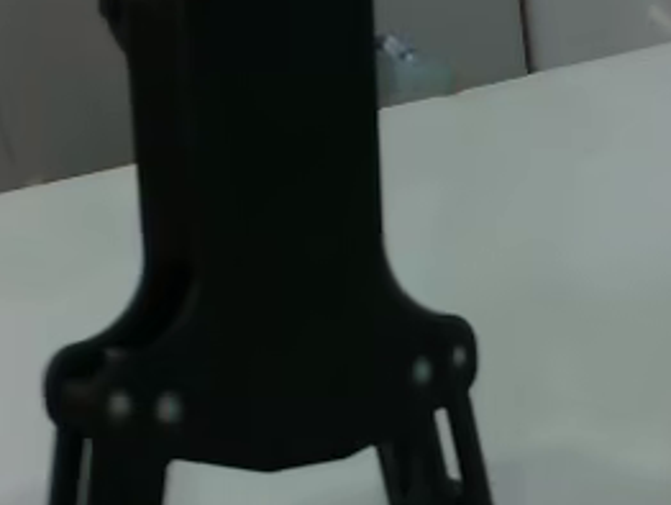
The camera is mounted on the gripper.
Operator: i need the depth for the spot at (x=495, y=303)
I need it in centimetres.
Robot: 62.8 cm
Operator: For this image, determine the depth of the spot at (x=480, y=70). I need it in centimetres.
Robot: 221.5 cm
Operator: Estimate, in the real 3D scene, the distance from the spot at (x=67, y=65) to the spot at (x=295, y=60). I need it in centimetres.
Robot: 180.3 cm
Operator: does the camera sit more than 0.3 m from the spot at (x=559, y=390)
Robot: yes
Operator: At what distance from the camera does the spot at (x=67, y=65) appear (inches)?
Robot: 81.0 in
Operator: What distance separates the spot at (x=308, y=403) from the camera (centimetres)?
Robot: 31.3 cm
